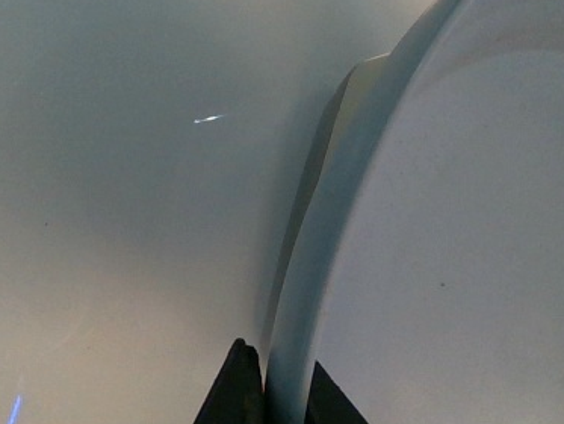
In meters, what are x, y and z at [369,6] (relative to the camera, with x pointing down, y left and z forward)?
(-0.161, -0.068, 0.490)

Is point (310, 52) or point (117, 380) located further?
point (310, 52)

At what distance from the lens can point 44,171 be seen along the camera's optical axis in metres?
0.316

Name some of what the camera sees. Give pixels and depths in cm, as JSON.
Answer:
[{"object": "plate", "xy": [486, 315], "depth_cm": 14.6}]

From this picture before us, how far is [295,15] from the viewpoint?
439 millimetres

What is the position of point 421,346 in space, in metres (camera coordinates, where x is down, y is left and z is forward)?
(0.029, -0.030, 0.133)

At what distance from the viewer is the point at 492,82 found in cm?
13.7

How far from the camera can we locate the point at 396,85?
0.286 feet

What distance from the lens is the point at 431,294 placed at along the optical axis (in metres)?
0.133

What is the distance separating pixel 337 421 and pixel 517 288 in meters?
0.088

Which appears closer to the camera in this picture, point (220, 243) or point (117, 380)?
point (117, 380)

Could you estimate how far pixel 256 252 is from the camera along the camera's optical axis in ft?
1.330

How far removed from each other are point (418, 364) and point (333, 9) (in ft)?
1.242

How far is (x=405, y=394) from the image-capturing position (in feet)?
0.433

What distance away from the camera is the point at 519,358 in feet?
0.515

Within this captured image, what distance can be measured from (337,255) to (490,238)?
0.242ft

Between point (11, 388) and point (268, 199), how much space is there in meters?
0.202

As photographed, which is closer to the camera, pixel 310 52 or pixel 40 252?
pixel 40 252
